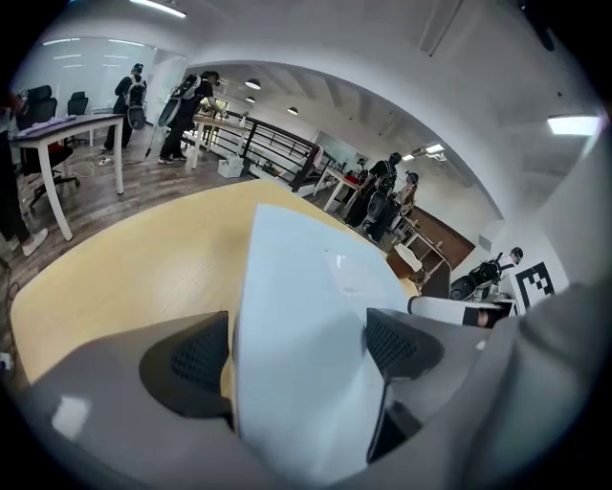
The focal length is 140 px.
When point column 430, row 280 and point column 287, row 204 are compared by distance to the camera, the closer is point column 287, row 204.
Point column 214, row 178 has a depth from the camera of 1901 mm.
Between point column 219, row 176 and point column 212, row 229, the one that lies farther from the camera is point column 219, row 176.
